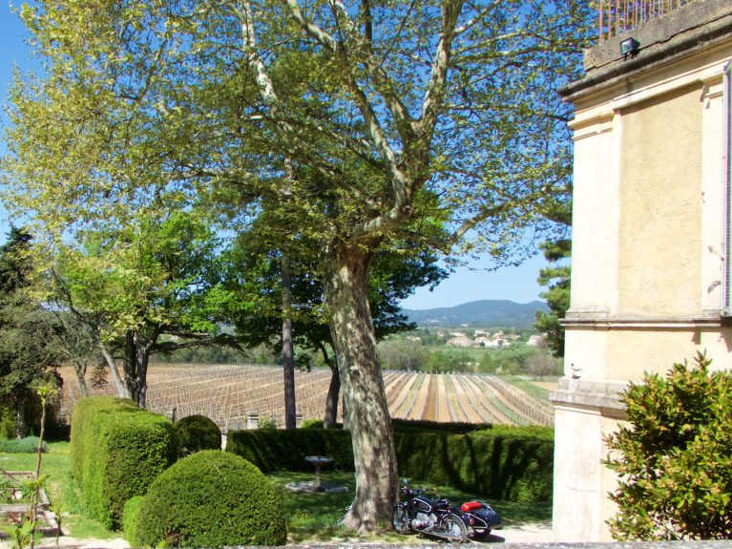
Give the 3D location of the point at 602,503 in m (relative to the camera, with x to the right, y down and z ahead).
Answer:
(2.23, 2.17, 6.40)

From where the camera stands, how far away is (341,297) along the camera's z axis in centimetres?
1236

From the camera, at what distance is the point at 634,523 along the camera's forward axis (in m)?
4.72

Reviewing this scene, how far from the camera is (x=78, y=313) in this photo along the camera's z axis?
81.6 feet

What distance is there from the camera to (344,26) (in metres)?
10.5

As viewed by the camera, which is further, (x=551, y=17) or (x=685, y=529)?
(x=551, y=17)

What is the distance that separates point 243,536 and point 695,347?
5.81m

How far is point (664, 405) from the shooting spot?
15.1 ft

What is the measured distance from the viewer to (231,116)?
10795 millimetres

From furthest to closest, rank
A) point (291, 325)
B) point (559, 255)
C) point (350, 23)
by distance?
point (559, 255)
point (291, 325)
point (350, 23)

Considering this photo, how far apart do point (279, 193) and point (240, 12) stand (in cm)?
317

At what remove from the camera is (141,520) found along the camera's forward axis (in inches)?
346

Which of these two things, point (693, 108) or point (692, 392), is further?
point (693, 108)

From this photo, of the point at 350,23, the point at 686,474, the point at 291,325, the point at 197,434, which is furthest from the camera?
the point at 291,325

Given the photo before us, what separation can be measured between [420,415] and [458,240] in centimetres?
3882

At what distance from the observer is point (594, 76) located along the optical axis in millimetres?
6668

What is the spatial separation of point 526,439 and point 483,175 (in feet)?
31.3

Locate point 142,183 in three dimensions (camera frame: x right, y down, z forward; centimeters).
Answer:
(-367, -149, 1057)

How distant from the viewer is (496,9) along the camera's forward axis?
11.4 metres

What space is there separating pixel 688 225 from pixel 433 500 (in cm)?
842

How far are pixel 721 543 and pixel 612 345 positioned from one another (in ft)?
11.1

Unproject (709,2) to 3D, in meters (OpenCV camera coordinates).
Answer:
(2.89, -2.29, 5.76)

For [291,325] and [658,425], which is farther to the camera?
[291,325]
